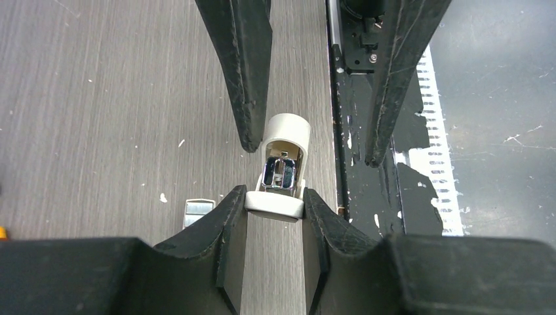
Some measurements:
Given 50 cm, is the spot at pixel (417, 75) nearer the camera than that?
Yes
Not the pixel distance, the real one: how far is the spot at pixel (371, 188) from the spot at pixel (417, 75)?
16.0 cm
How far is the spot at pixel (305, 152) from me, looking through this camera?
13.3 cm
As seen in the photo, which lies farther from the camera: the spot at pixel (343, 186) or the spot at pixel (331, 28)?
The spot at pixel (331, 28)
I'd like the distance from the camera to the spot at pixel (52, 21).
35.3 cm
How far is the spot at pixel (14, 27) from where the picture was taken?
34.8 cm
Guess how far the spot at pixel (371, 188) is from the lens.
32.1 cm
